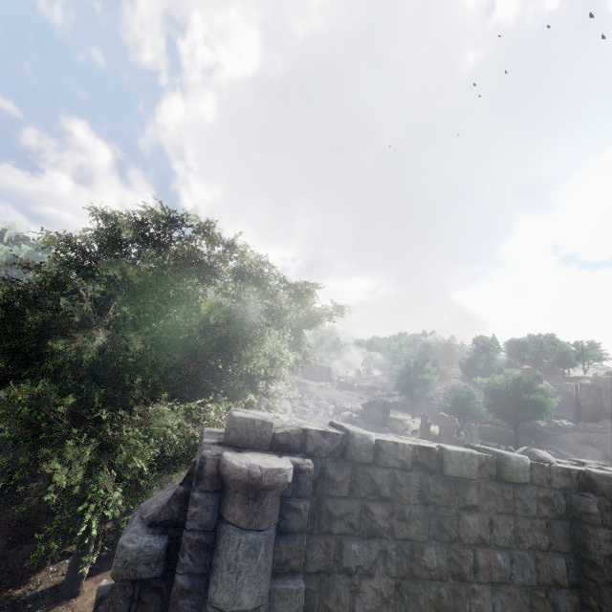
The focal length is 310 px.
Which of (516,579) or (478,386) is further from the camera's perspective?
(478,386)

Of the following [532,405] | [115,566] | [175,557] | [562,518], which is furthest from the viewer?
[532,405]

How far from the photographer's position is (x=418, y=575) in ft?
12.7

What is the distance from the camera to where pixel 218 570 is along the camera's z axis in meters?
2.92

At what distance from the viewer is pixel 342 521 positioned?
12.4ft

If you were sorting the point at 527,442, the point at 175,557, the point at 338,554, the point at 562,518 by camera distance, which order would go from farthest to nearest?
1. the point at 527,442
2. the point at 562,518
3. the point at 338,554
4. the point at 175,557

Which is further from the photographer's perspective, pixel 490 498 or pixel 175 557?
pixel 490 498

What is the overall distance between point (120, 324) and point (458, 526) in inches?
386

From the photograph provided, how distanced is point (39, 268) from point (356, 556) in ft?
36.9

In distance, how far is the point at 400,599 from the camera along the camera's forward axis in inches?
148

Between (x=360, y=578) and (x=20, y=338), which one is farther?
(x=20, y=338)

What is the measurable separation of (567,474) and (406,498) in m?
2.87

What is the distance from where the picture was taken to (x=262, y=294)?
1952cm

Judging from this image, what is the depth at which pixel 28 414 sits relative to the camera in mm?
4336

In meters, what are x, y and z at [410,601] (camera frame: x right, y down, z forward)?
(1.30, 3.65, 3.79)

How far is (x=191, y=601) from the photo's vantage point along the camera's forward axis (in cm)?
296

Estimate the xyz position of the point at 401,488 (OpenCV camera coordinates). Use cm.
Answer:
(126, 241, 405)

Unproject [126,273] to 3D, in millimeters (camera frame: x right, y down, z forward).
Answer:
(-4401, -810, 7512)

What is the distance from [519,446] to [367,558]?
63.6 metres

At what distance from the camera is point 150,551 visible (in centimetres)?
312

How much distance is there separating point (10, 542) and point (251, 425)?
37.1ft

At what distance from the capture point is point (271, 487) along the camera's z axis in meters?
3.04

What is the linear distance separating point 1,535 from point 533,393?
200ft
